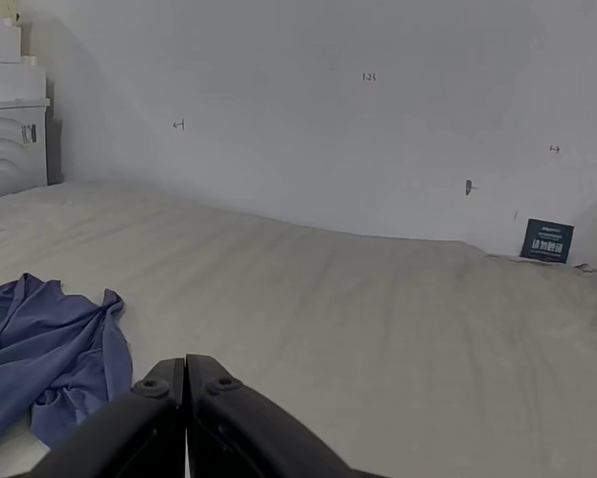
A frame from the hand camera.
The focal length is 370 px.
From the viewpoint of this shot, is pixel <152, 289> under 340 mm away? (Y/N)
N
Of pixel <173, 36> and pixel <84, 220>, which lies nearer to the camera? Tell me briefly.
In the comparison between pixel <173, 36> and pixel <84, 220>, the closer to the camera is pixel <84, 220>.
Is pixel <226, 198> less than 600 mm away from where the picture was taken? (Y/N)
N
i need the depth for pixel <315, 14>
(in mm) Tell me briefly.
Seen from the camera, pixel <315, 14> lies at a depth of 1018 mm.
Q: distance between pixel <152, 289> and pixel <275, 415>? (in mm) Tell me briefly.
Between pixel <152, 289> and pixel <275, 415>, the distance is 599 mm.
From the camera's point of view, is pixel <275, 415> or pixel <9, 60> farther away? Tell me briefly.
Given pixel <9, 60> and pixel <275, 415>, the farther one from the lens is pixel <9, 60>.
